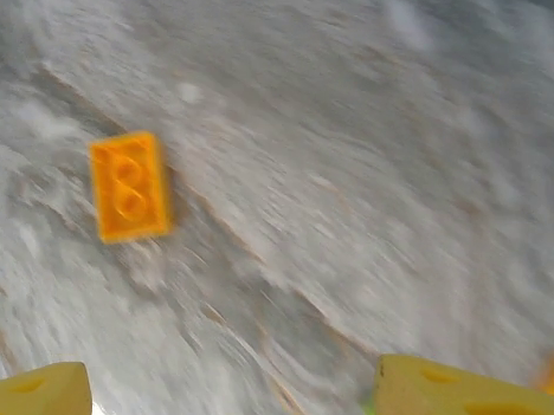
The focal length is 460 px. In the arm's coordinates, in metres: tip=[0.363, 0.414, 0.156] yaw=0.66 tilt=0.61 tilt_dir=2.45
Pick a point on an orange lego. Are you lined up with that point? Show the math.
Orange lego: at (131, 189)
Spot straight below the gripper: (273, 319)
Offset right in the picture ~ -0.063 m
Offset up in the picture ~ 0.063 m
Picture right, in the arm's axes = (cos(yaw), sin(yaw)) = (cos(0.66), sin(0.66)) = (0.790, 0.613)
Picture up, in the arm's axes = (-sin(yaw), cos(yaw)) = (-0.613, 0.790)
Move = offset right * picture right + offset up * picture up = -0.063 * (0.790, 0.613) + 0.063 * (-0.613, 0.790) = (-0.088, 0.011) m
Target = tip + move = (0.363, 0.414) + (-0.088, 0.011) = (0.275, 0.425) m
Length of the move = sqrt((-0.088)**2 + 0.011**2) = 0.089 m
Lined up (within 0.02 m)? 0.089 >= 0.02, so no
